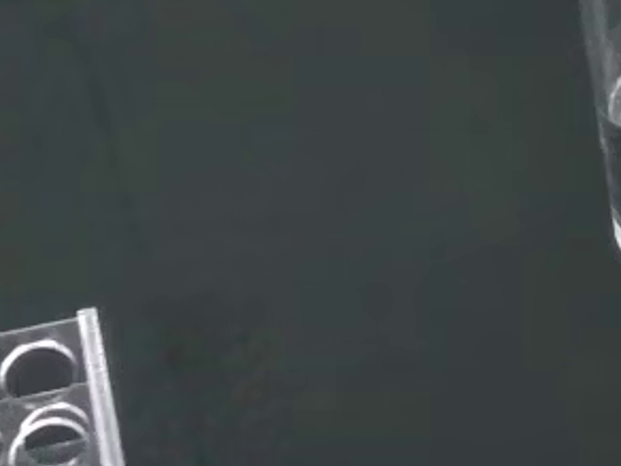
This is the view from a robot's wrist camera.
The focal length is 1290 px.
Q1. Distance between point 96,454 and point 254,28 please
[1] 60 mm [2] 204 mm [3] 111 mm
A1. [2]

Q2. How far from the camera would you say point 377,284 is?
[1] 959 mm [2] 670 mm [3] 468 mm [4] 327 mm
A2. [3]

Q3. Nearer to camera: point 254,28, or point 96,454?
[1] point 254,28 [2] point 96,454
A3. [2]

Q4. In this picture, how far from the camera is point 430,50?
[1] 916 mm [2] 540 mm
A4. [2]

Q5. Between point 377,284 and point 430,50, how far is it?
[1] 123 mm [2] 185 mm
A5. [1]

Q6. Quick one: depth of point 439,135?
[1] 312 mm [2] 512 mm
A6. [2]

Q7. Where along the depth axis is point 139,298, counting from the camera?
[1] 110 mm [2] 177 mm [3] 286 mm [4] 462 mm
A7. [4]

